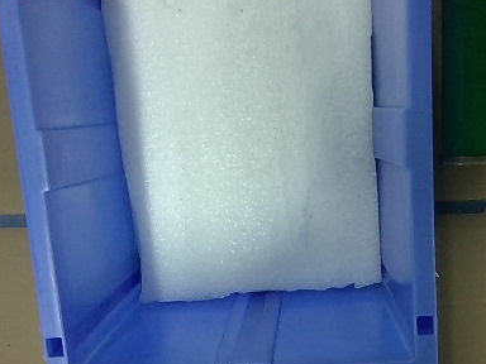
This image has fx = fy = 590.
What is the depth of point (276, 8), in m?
0.376
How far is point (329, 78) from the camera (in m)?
0.384
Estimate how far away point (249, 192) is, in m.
0.400
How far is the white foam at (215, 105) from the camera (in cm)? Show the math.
Actual span: about 16.6 cm
Endpoints: (118, 109), (371, 99)
Apparent span = sqrt((371 - 118)^2 + (109 - 99)^2) = 253 px
Depth = focal length * actual span / apparent span = 590 * 16.6 / 253 = 38.7 cm
